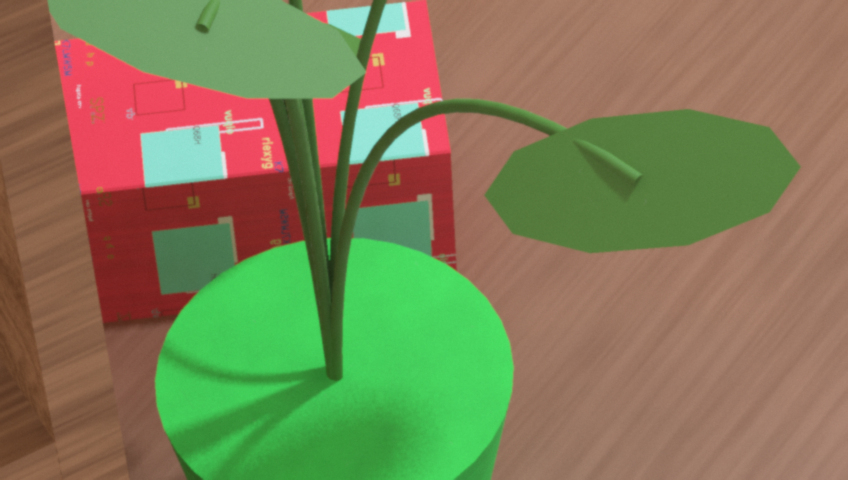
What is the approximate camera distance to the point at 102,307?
1312 mm

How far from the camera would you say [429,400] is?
1.157 m

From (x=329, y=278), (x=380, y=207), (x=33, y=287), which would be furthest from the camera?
(x=380, y=207)

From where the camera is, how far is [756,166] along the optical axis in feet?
3.060

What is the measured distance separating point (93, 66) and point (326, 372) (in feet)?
0.644

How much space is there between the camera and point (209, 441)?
1150mm

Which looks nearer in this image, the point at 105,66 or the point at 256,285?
the point at 256,285

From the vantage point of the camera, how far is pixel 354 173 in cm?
127.3

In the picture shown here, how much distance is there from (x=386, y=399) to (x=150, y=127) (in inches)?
6.97

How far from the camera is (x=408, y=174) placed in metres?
1.277

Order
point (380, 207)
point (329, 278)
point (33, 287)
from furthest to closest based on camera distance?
point (380, 207) > point (329, 278) > point (33, 287)

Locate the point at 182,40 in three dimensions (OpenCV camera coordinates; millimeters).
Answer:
(-63, -52, 931)

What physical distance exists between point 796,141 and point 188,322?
0.293 m

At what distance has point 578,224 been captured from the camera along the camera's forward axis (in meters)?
0.953

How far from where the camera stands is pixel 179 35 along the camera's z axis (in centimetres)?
93.2

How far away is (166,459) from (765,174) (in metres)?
0.403

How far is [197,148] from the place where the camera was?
4.185 ft

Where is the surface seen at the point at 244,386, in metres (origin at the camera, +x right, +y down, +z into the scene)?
(-0.058, 0.048, 1.164)

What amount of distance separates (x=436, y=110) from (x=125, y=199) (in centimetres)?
28.7

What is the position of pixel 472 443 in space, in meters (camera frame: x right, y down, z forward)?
(0.016, 0.065, 1.145)

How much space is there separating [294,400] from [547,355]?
0.548ft

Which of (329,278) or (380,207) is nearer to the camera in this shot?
(329,278)
